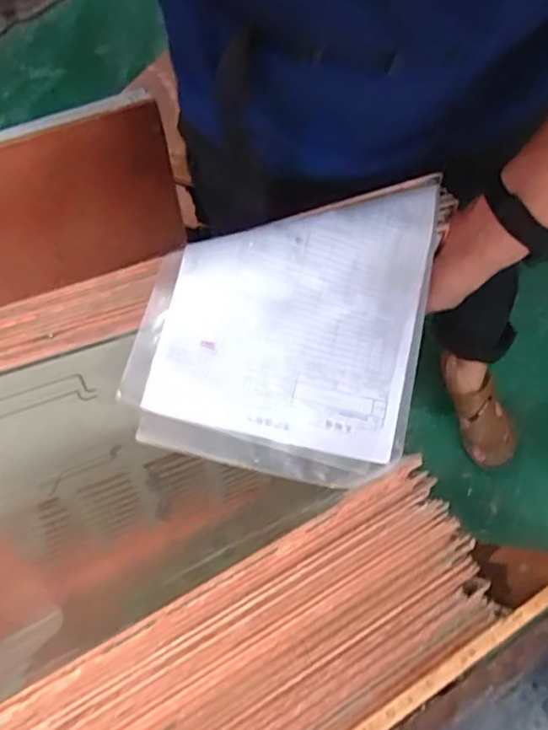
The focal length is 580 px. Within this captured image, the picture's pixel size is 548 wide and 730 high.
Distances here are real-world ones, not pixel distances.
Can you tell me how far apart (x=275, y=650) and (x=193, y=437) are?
17.3 cm

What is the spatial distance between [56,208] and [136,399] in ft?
1.662

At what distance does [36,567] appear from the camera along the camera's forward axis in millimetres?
781

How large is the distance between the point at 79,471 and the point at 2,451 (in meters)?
0.097

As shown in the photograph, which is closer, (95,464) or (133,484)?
(95,464)

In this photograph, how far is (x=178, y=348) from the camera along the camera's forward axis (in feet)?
1.523

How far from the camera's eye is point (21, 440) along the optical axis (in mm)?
515

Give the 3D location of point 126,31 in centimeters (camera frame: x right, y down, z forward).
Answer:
(-59.5, -134.9, 235.7)

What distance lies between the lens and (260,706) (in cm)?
36.8

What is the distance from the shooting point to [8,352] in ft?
1.458

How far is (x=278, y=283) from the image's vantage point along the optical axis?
48.5 centimetres

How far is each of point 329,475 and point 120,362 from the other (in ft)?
0.651

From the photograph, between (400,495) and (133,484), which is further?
(133,484)

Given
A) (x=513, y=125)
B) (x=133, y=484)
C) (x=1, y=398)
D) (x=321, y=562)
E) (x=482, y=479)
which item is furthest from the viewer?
(x=482, y=479)

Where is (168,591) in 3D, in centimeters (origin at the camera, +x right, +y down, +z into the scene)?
(-14.5, 31.0, 79.8)

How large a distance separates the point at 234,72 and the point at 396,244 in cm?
20.3

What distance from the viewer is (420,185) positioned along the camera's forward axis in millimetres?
537

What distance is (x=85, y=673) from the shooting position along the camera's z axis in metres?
0.364

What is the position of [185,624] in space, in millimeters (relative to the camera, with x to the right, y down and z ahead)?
(-58, 170, 382)

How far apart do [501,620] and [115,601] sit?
54.8 centimetres

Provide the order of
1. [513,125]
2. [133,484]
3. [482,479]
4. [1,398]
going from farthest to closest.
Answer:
1. [482,479]
2. [133,484]
3. [513,125]
4. [1,398]

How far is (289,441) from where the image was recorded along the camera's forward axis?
0.486 m

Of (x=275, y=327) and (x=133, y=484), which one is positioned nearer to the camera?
(x=275, y=327)
